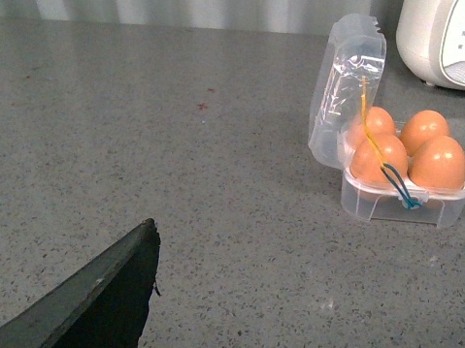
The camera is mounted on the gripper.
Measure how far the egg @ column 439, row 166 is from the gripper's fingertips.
~0.203 m
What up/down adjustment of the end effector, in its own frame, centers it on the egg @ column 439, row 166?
down by 0.077 m
